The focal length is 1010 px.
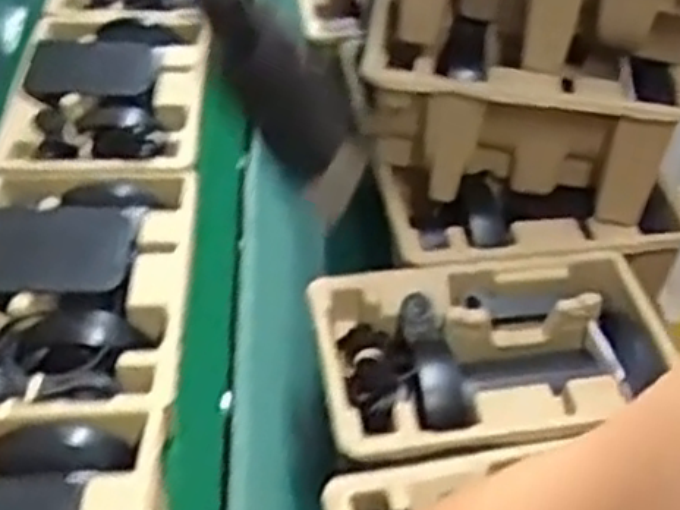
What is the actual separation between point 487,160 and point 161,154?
0.251m

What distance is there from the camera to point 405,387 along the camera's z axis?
2.072 ft

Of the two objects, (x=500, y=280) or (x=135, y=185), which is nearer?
(x=500, y=280)

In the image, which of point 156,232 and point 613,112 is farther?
point 156,232

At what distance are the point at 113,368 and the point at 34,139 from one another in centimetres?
24.5

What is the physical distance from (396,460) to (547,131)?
27.6 cm

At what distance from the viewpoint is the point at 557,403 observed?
0.623m

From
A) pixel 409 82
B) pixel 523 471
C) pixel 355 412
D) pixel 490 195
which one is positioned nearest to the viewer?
pixel 523 471

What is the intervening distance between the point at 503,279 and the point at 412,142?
131 millimetres

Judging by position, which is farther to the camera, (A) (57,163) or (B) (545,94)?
(A) (57,163)

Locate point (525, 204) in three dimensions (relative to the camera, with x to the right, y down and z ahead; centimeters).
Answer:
(14.0, -3.8, 75.4)

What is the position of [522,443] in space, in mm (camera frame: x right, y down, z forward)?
(109, 112, 603)

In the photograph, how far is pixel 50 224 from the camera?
0.738m

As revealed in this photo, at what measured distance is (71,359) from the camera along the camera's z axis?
692 millimetres

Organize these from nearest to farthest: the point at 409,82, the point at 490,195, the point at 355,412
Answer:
the point at 355,412 → the point at 409,82 → the point at 490,195

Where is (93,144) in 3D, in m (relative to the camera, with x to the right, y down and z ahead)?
(-0.187, -0.086, 0.800)

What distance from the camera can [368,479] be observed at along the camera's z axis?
58.1cm

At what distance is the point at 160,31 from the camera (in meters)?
0.931

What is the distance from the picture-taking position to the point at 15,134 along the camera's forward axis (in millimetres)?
812

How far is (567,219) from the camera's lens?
748mm

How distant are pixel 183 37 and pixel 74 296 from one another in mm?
326

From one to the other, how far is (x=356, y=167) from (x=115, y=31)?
0.830ft

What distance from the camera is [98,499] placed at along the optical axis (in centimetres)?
57.2
